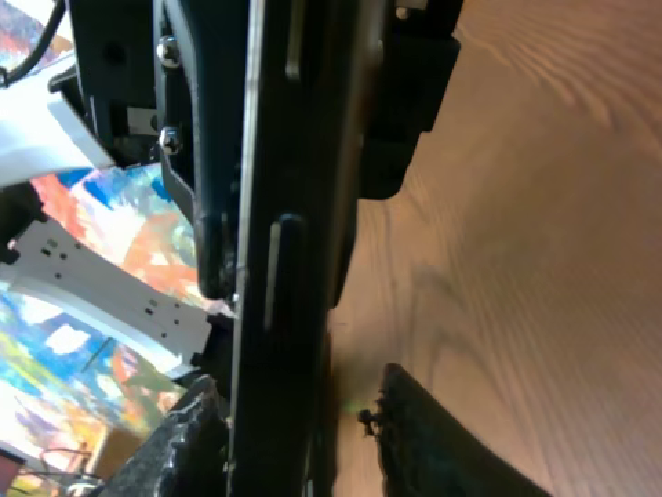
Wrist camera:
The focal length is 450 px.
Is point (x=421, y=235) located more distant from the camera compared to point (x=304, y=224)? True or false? true
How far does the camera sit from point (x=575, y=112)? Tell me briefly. Somewhere near 17.3 inches.
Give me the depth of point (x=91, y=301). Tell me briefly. 15.0 inches from the camera.
